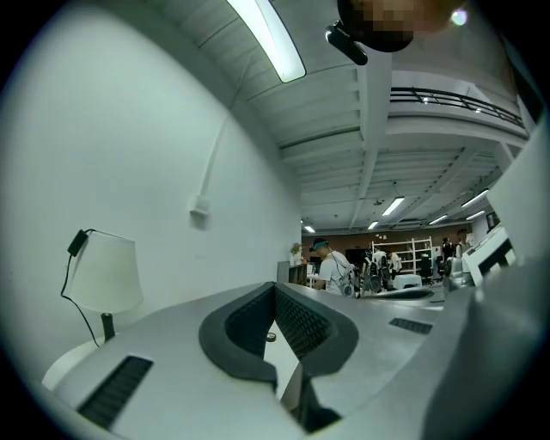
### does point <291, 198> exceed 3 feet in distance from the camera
yes

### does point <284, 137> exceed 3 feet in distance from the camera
yes

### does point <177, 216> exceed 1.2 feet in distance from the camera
yes

